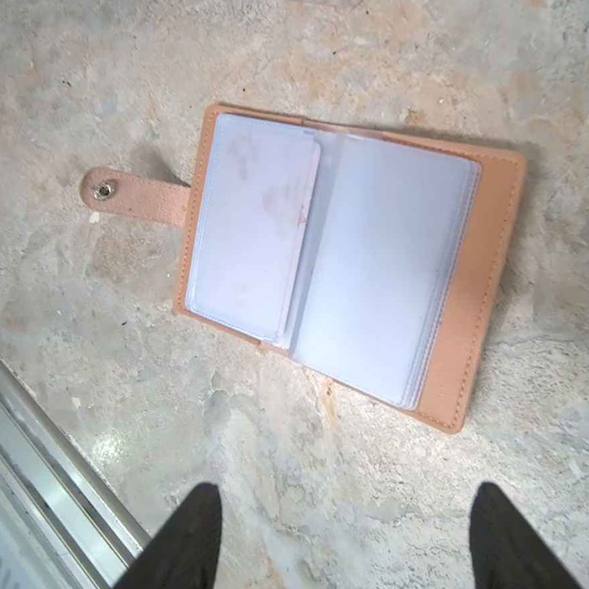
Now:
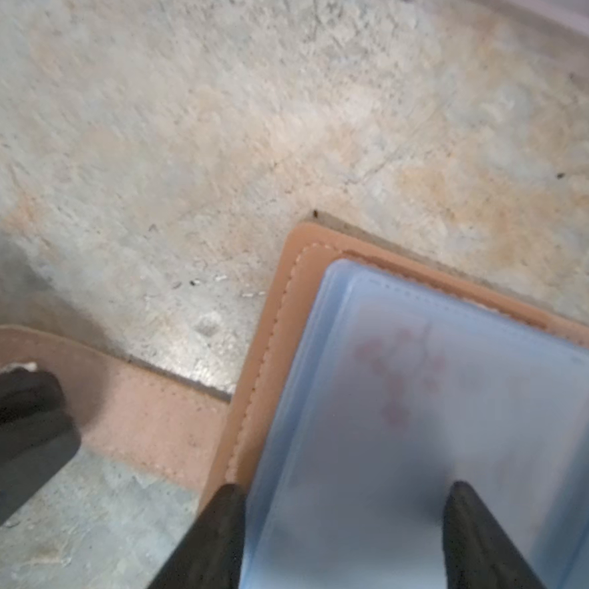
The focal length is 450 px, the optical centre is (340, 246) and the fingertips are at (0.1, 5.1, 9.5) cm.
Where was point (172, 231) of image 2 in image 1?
[197, 107]
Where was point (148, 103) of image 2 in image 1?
[190, 59]
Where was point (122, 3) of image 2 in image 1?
[183, 24]
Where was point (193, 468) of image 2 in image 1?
[182, 219]
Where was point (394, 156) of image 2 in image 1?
[270, 59]
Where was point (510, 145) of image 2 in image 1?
[313, 44]
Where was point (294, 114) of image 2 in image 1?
[236, 51]
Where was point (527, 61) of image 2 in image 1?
[317, 7]
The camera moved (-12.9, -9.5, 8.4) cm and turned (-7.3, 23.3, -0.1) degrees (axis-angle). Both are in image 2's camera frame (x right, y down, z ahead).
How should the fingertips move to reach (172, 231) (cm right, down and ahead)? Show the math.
Same point in image 1: (197, 107)
Lens distortion: small
Without the rotation = (197, 107) rotated by (7.3, -23.3, 0.1) degrees = (-68, -9)
Parallax in x = -68 - 172 = -240 px
Pixels from centre = -68 - 340 = -408 px
Depth = (focal length * move right - pixels from centre * move ahead) / parallax = (450 * (-12.9) - (-408) * 8.4) / (-240) = (-5805 - (-3427.2)) / (-240) = -2377.8 / (-240) = 9.9 cm
Right of the camera = (x - centre x) * depth / focal length = (172 - 340) * 9.9 / 450 = -3.7 cm
Down from the camera = (y - centre y) * depth / focal length = (231 - 246) * 9.9 / 450 = -0.3 cm
From the fingertips = (right, down, depth) - fingertips = (-3.7, -0.3, 9.9) - (0.1, 5.1, 9.5) = (-3.8, -5.4, 0.4) cm
Would the fingertips close on that exact spot? no
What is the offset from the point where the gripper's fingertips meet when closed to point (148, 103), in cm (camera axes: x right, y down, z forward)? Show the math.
Same point in image 1: (190, 59)
Lens distortion: small
Without the rotation = (190, 59) rotated by (7.3, -23.3, 0.1) degrees = (-86, -81)
Parallax in x = -86 - 148 = -234 px
Pixels from centre = -86 - 340 = -426 px
Depth = (focal length * move right - pixels from centre * move ahead) / parallax = (450 * (-12.9) - (-426) * 8.4) / (-234) = (-5805 - (-3578.4)) / (-234) = -2226.6 / (-234) = 9.5 cm
Right of the camera ~ -4.0 cm
Down from the camera ~ -2.8 cm
From the fingertips = (right, down, depth) - fingertips = (-4.0, -2.8, 9.5) - (0.1, 5.1, 9.5) = (-4.1, -7.9, 0.0) cm
Would the fingertips close on that exact spot? no
